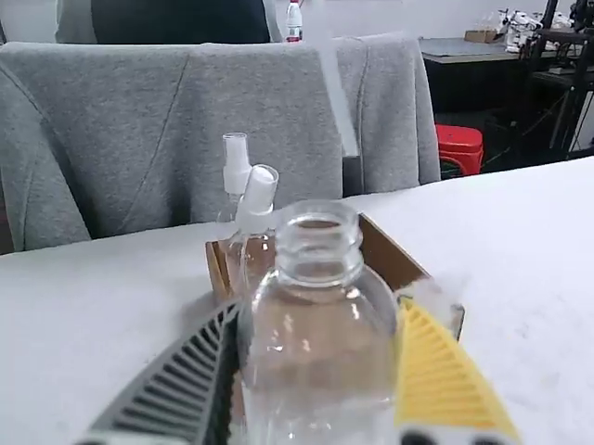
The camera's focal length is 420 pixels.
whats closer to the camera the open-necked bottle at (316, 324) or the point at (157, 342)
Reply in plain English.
Of the open-necked bottle at (316, 324) and the point at (157, 342), the camera is closer to the open-necked bottle at (316, 324).

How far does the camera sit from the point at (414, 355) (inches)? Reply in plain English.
The point at (414, 355) sits 4.6 in from the camera.

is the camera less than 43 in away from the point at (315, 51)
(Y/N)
Y

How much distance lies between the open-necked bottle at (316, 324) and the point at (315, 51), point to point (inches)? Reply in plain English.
The actual distance between the open-necked bottle at (316, 324) and the point at (315, 51) is close to 15.7 in.

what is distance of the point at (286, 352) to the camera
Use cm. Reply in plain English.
Seen from the camera, the point at (286, 352) lies at a depth of 11.9 cm.

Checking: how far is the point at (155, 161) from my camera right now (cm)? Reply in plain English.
The camera sees the point at (155, 161) at a depth of 46.8 cm.

